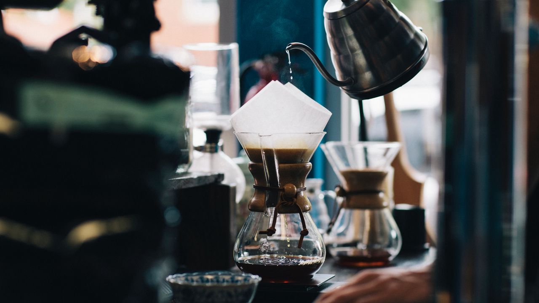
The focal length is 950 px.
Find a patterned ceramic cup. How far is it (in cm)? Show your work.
Position in the image: (214, 287)
Edges: (171, 286), (256, 287)
Size in the image = √((256 − 171)² + (287 − 286)²) = 85 px
Physical size ≈ 10.3 cm
Depth = focal length × physical size / size in the image = 950 × 10.3 / 85 = 115.1 cm
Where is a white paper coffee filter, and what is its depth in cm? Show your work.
Position in the image: (281, 112)
Edges: (232, 114), (330, 112)
Size in the image = √((330 − 232)² + (114 − 112)²) = 98 px
Physical size ≈ 14.6 cm
Depth = focal length × physical size / size in the image = 950 × 14.6 / 98 = 141.5 cm
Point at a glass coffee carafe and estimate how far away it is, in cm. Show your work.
Position in the image: (279, 209)
Edges: (279, 134), (280, 281)
Size in the image = √((280 − 279)² + (281 − 134)²) = 147 px
Physical size ≈ 21.9 cm
Depth = focal length × physical size / size in the image = 950 × 21.9 / 147 = 141.5 cm
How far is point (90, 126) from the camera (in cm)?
96.3
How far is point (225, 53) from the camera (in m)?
1.776
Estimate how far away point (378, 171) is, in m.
1.721
